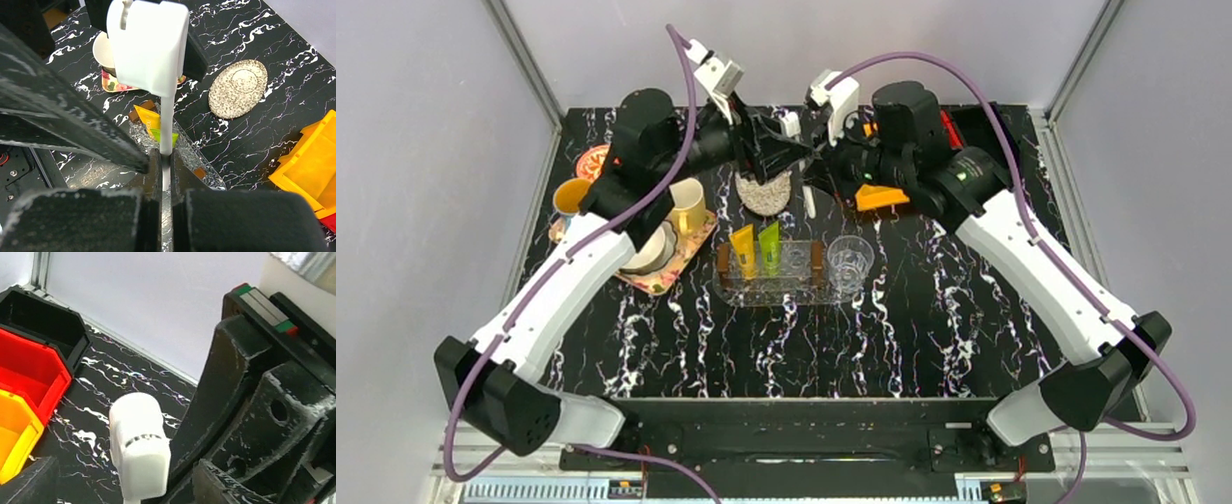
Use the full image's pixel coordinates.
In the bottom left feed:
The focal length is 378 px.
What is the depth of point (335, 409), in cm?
11.6
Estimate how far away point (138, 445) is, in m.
0.104
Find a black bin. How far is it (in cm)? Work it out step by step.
Location: (45, 323)
Edges: (1, 300), (86, 351)
Apparent size = √((86 - 1)² + (351 - 300)²) = 99 px
Real size ≈ 18.3 cm
Depth = focal length × real size / apparent size = 378 × 18.3 / 99 = 69.9 cm
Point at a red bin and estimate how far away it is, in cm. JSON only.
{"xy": [7, 361], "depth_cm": 66.6}
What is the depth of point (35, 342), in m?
0.633
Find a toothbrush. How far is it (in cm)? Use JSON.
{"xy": [140, 458], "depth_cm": 10.5}
